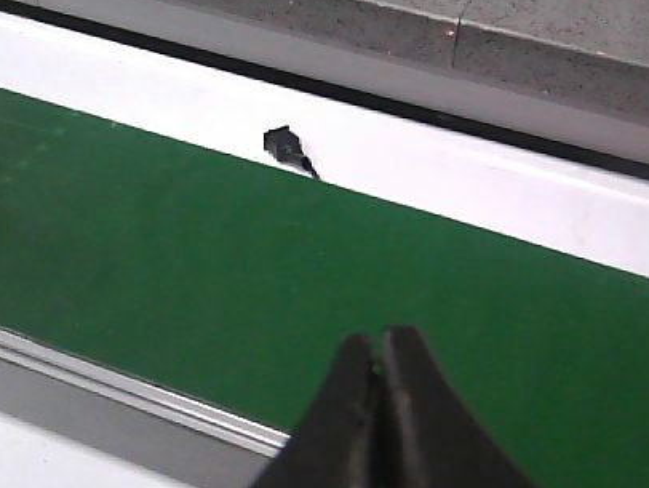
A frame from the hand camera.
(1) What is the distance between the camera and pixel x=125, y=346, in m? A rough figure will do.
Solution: 0.35 metres
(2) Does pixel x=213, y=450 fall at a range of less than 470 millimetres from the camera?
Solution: Yes
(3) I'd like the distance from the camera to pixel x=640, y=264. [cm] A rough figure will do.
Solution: 50 centimetres
